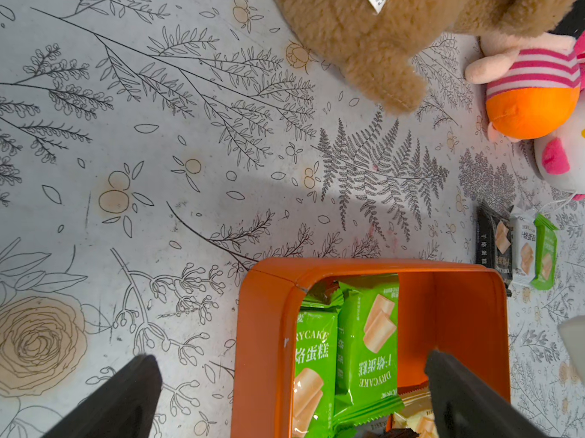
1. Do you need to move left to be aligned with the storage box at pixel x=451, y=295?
no
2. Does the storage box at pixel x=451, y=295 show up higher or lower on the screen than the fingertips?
higher
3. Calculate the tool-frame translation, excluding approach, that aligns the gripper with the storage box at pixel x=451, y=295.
5.5 inches to the right, 3.5 inches down
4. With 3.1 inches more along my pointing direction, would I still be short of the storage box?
yes
